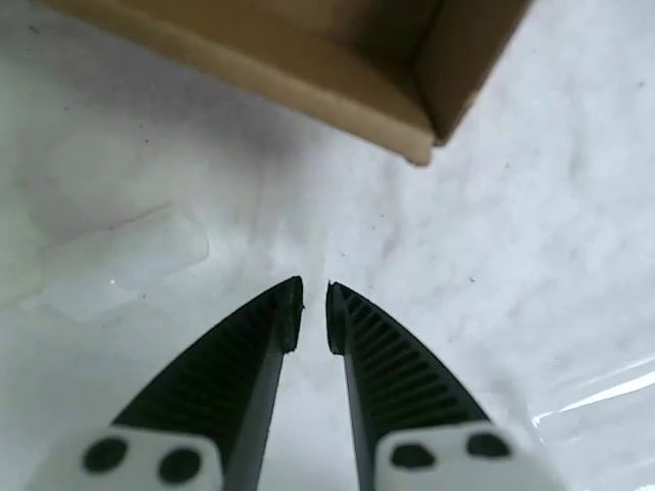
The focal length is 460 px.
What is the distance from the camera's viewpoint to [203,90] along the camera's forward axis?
0.129 m

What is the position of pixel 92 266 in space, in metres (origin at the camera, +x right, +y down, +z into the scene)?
(-0.081, 0.007, 0.153)

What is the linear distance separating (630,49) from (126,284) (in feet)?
0.540

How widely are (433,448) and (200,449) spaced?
0.038m

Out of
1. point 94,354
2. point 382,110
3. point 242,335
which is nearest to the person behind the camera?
point 382,110

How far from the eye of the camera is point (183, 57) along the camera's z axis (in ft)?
0.213

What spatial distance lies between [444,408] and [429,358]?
0.054ft

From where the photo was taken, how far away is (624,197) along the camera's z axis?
0.136 metres

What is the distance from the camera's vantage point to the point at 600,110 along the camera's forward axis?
0.413 feet

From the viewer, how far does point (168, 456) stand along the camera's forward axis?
0.238 feet

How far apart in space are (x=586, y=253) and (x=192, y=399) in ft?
0.398

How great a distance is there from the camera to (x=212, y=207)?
143 millimetres

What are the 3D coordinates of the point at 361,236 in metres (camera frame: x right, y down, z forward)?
(0.008, -0.003, 0.145)

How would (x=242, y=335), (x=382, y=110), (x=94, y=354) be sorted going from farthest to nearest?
1. (x=94, y=354)
2. (x=242, y=335)
3. (x=382, y=110)

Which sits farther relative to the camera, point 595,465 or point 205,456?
point 595,465

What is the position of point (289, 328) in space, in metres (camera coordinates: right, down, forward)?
(-0.013, 0.022, 0.123)

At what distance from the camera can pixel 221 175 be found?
0.138m

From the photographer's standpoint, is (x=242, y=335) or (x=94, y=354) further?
(x=94, y=354)

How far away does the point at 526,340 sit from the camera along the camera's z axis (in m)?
0.157

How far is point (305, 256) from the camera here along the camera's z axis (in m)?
0.149

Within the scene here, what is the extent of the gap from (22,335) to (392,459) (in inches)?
6.01

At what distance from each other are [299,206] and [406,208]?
0.033 m

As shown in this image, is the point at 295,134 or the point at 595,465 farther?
the point at 595,465
